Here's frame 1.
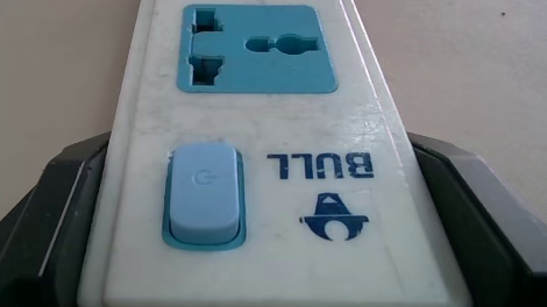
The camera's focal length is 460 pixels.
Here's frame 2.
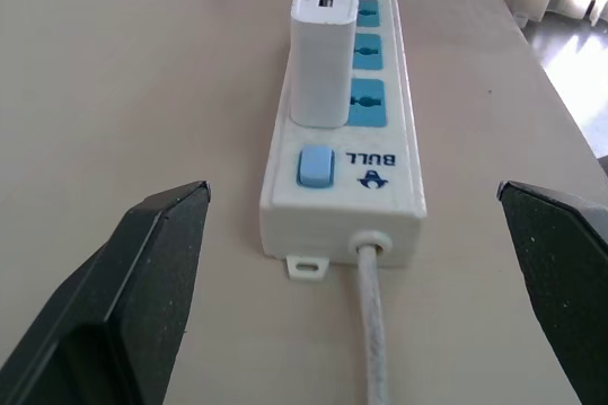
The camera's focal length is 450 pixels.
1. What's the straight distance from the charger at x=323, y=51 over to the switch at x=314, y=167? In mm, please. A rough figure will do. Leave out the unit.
41
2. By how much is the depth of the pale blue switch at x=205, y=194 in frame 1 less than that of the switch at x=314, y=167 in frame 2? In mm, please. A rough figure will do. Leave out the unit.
88
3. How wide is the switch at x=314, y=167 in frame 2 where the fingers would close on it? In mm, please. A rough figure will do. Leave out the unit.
12
